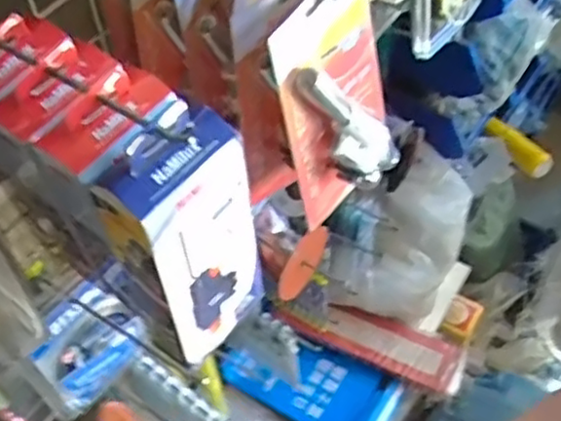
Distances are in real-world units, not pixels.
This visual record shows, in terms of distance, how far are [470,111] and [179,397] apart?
64.7cm

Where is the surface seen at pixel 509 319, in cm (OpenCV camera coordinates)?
(47.6, 22.5, 144.9)

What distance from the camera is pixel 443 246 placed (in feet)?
3.888

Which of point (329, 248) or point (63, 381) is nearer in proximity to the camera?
point (63, 381)

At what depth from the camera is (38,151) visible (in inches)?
16.66

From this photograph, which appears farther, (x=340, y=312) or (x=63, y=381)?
(x=340, y=312)

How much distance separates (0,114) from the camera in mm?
435

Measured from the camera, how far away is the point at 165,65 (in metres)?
0.570

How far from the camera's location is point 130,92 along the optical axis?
0.438 metres

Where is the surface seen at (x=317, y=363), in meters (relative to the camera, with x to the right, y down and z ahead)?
(0.060, 0.252, 1.153)

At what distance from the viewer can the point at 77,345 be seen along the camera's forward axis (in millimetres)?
677

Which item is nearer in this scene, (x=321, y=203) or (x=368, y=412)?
(x=321, y=203)

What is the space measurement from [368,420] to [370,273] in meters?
0.239

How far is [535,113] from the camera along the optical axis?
5.565 feet

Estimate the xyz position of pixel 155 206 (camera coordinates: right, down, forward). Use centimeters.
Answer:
(-7.3, -0.3, 40.2)

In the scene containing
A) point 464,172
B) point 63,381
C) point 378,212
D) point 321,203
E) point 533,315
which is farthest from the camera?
point 533,315

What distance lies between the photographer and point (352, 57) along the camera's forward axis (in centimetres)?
55.7

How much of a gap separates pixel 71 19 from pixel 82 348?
31.7cm

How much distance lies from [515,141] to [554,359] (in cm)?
44.1

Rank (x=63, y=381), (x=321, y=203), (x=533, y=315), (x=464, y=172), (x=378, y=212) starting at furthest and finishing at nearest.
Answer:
(x=533, y=315)
(x=464, y=172)
(x=378, y=212)
(x=63, y=381)
(x=321, y=203)

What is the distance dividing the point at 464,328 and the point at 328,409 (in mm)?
382

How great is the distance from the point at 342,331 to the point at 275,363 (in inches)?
6.06

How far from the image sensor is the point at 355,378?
1.130 metres
